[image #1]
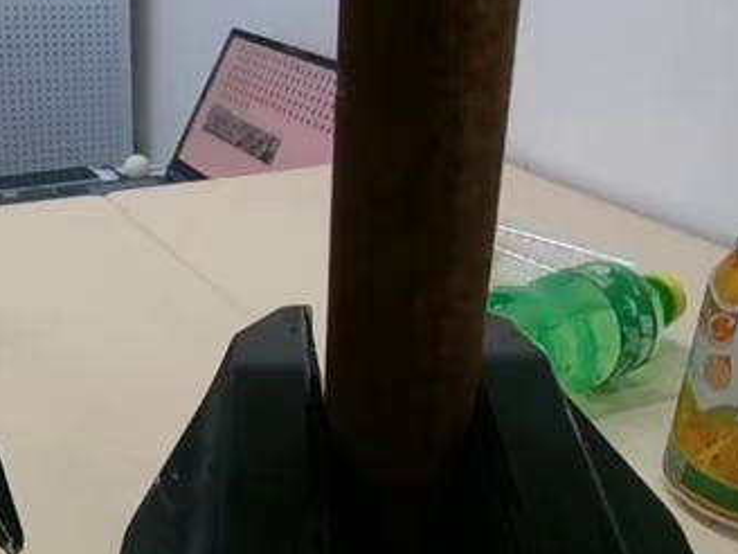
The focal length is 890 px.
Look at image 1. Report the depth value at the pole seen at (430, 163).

Approx. 6.2 cm

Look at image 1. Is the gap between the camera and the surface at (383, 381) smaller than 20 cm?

Yes

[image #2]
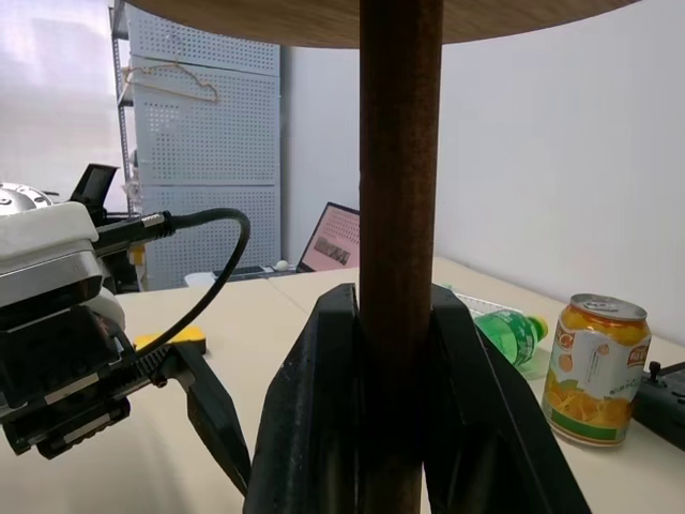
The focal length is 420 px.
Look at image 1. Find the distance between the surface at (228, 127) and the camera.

Approx. 104.8 cm

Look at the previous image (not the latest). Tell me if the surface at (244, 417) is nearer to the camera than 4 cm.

No

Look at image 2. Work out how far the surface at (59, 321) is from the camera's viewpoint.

Approx. 16.1 cm

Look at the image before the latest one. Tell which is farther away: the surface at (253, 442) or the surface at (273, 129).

The surface at (273, 129)

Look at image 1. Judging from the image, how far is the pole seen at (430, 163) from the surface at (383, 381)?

Approx. 1.7 cm

